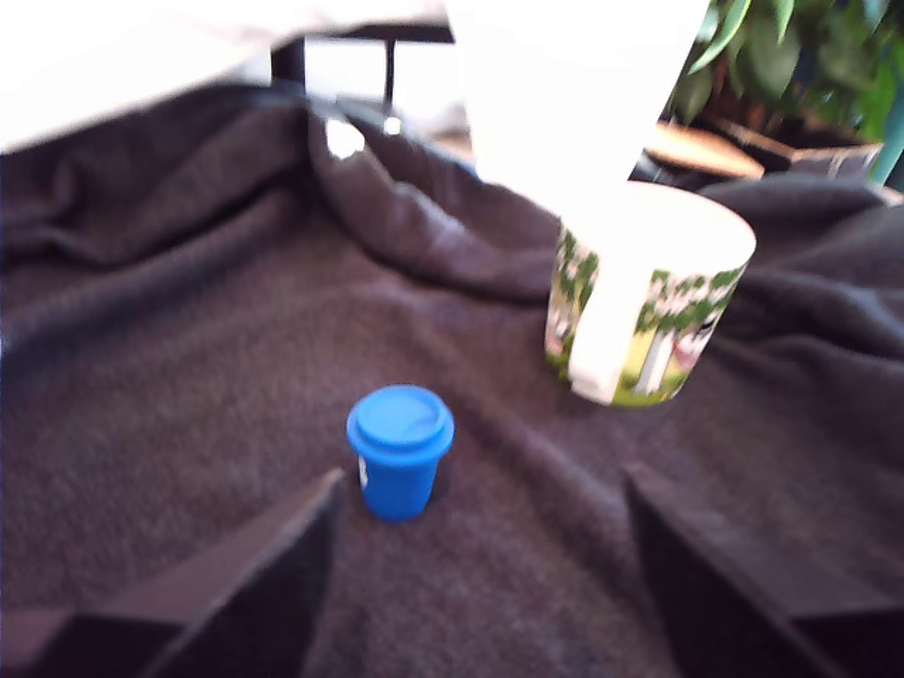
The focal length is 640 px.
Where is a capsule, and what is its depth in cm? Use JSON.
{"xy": [399, 449], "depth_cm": 20.0}
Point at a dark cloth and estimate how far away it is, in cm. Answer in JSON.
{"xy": [170, 423], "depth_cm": 25.0}
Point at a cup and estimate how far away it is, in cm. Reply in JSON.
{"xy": [643, 304], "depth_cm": 25.5}
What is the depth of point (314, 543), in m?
0.112
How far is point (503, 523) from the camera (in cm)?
22.7
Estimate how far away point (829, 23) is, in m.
0.485
